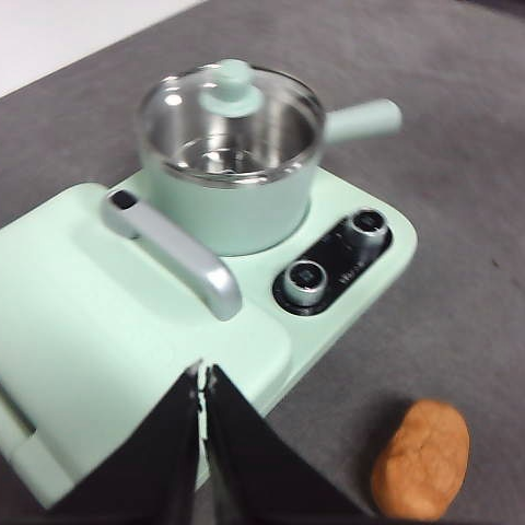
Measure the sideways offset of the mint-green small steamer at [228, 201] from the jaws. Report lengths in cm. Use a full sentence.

I need to move sideways to line up with the mint-green small steamer at [228, 201], and the move is 1.9 cm right.

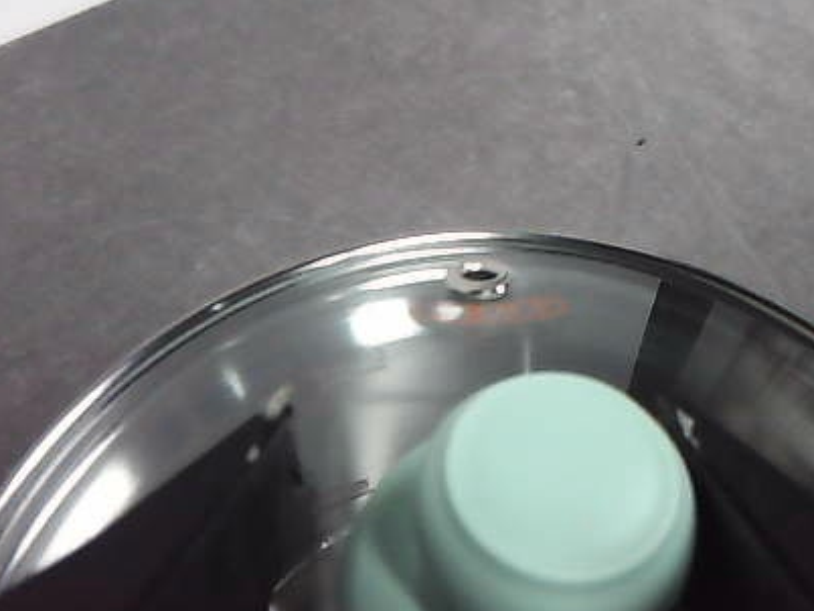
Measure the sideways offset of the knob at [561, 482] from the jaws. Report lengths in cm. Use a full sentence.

I need to move sideways to line up with the knob at [561, 482], and the move is 0.9 cm right.

